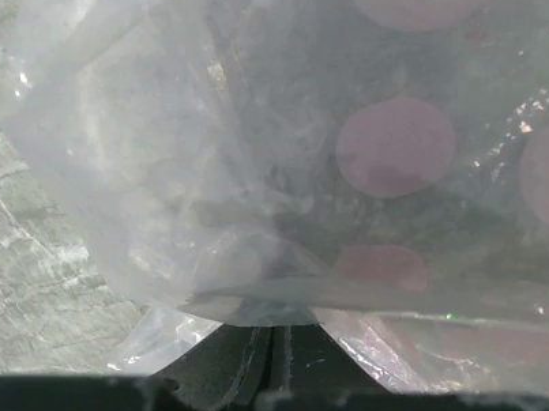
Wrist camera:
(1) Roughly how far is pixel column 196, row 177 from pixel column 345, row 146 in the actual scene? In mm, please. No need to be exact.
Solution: 38 millimeters
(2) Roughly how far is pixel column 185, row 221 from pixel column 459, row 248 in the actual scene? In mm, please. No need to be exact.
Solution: 73 millimeters
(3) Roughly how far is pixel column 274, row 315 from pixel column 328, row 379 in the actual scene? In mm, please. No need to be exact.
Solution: 35 millimeters
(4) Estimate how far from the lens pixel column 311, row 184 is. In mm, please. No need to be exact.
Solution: 132 millimeters
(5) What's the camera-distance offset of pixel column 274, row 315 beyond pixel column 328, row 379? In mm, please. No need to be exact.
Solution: 34 millimeters
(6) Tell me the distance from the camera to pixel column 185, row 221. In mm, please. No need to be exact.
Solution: 145 millimeters
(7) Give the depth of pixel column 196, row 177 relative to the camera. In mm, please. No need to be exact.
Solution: 135 millimeters
